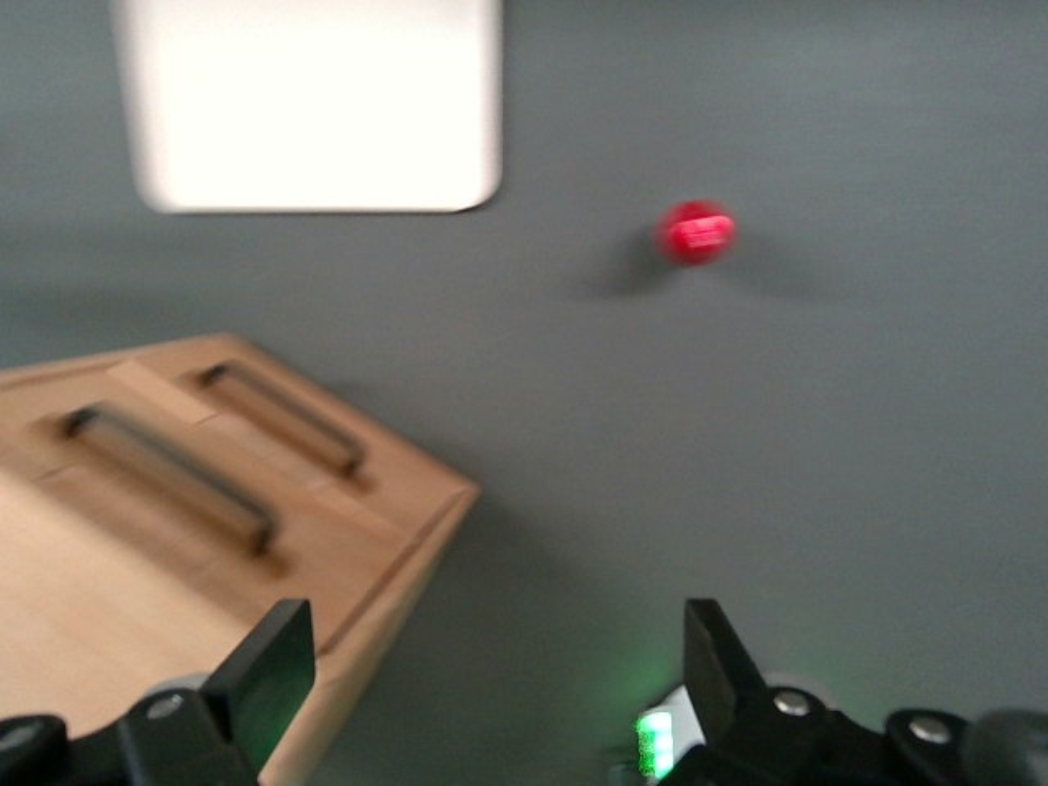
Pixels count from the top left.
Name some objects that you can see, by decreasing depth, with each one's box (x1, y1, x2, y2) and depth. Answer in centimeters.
- white rectangular tray: [111, 0, 501, 213]; 64.5 cm
- red ball: [657, 200, 735, 265]; 52.6 cm
- wooden drawer box: [0, 336, 478, 784]; 42.0 cm

